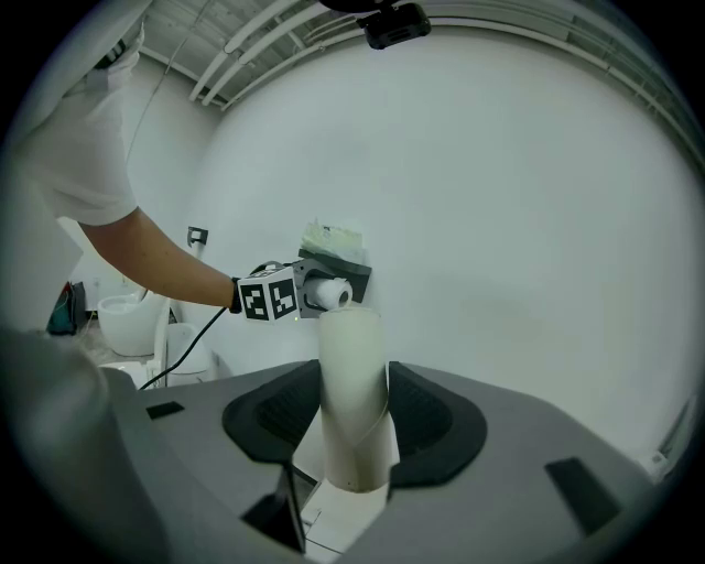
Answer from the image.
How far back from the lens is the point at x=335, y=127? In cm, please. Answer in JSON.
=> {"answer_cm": 47.3}
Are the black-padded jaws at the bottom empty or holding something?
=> Holding something
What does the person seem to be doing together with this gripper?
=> They seem to be handling white cylindrical objects with two grippers, one of them worn or held at the person's hand.
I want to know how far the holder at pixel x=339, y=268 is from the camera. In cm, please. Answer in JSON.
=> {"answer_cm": 34.8}
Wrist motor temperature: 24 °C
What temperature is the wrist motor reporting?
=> 24 °C
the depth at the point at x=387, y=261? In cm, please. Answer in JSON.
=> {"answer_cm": 39.2}
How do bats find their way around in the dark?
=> Most bats use echolocation, making calls and listening for the echoes.
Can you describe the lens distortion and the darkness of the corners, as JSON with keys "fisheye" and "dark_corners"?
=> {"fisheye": true, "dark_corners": true}
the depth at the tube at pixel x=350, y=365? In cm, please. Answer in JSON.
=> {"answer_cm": 9.9}
